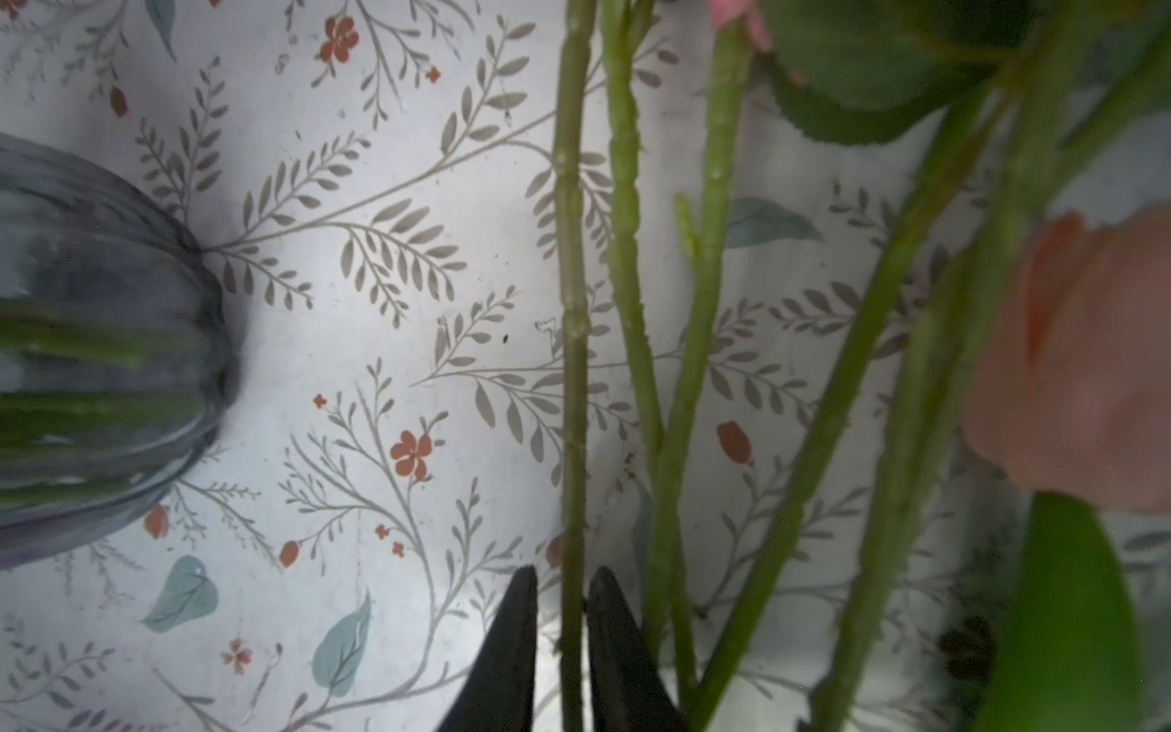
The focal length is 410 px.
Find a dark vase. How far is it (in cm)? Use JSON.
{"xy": [116, 349], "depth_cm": 9.5}
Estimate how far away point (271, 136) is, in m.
0.124
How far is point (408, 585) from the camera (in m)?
0.116
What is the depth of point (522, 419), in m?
0.108
